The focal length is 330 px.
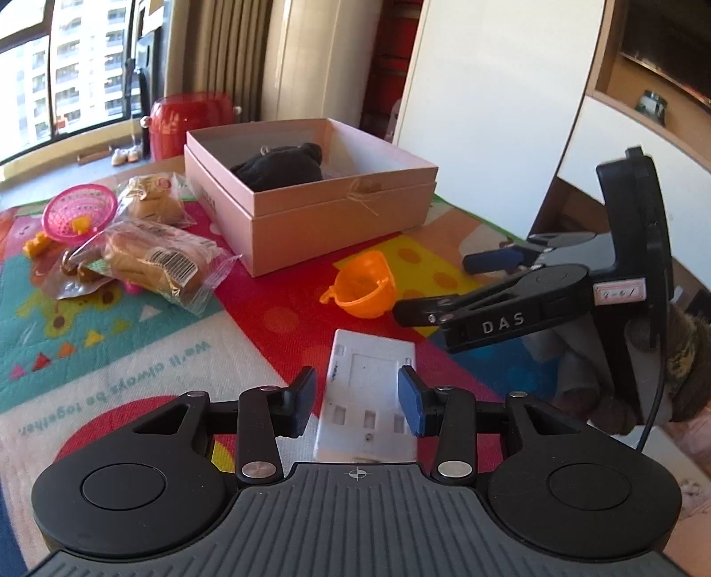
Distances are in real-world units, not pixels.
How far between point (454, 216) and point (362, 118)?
3.043 ft

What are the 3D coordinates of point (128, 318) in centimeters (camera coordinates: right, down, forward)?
(-14.5, 1.7, 17.4)

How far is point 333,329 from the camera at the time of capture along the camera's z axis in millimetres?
203

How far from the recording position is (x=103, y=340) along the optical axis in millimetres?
156

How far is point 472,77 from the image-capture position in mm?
626

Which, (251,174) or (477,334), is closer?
(477,334)

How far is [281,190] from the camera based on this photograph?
203mm

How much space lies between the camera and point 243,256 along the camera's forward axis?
23.0 cm

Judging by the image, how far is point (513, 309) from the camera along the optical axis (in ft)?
0.488

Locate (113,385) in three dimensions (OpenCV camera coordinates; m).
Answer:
(-0.130, 0.050, 0.138)

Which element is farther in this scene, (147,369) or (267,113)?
(267,113)

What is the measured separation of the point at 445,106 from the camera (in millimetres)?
714

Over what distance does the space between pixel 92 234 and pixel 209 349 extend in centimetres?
14.4

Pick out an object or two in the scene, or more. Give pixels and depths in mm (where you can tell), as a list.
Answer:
- red pot (191,120): 718 mm
- pink toy basket (80,208): 208 mm
- orange toy basket (365,288)
- pink box (338,222): 251 mm
- white wall-socket plate (367,391)

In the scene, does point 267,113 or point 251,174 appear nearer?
point 251,174

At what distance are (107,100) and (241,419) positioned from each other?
2927 millimetres

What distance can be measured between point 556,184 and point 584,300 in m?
0.614

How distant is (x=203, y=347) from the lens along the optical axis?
17.2 cm
